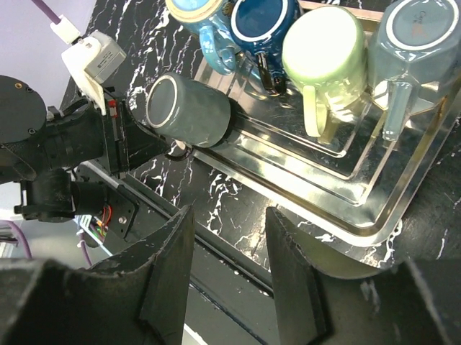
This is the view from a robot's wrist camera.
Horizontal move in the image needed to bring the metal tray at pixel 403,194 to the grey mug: left.
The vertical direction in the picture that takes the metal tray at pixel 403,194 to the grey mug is up.
